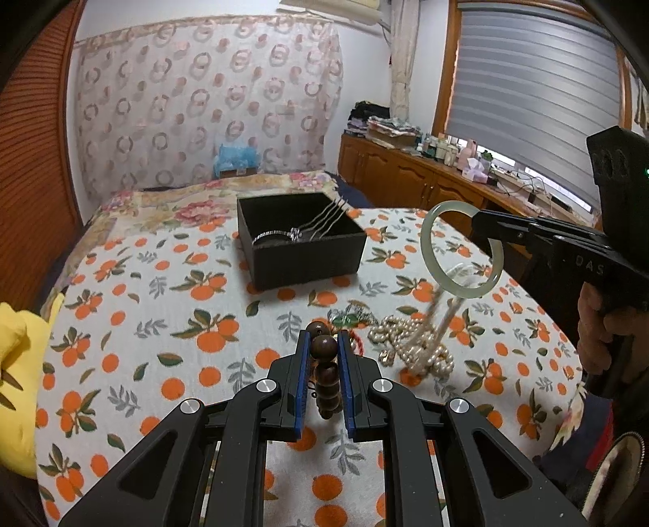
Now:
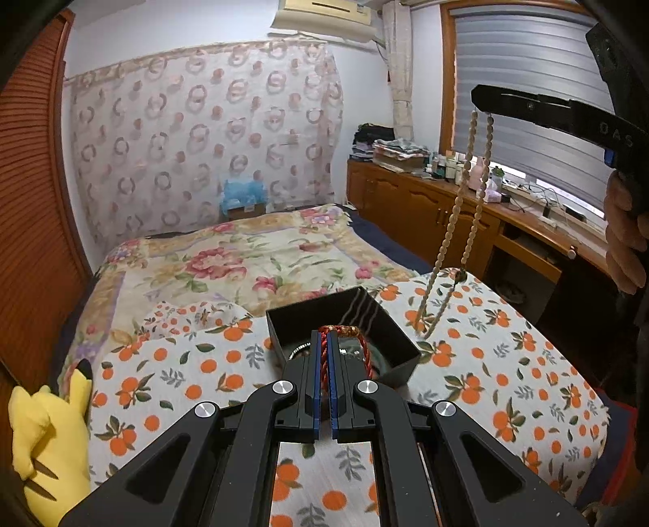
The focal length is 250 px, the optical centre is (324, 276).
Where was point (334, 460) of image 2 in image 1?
[275, 321]
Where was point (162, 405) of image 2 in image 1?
[132, 276]
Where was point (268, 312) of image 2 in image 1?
[239, 200]
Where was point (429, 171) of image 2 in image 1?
[419, 150]
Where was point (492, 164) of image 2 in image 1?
[481, 148]
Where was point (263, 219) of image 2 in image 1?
[253, 178]
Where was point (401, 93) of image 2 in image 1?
[401, 76]
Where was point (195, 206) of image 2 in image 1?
[189, 168]
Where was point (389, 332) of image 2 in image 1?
[342, 223]
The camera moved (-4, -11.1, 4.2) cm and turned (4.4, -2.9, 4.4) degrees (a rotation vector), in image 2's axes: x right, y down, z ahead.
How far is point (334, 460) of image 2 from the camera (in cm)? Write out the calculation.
Match in image 1: (275, 321)
Lens distortion: too large to triangulate
Depth by eye ≈ 18.9 cm
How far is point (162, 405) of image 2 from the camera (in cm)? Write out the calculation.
Match in image 1: (132, 276)
Lens distortion: too large to triangulate
Depth by eye ≈ 21.3 cm
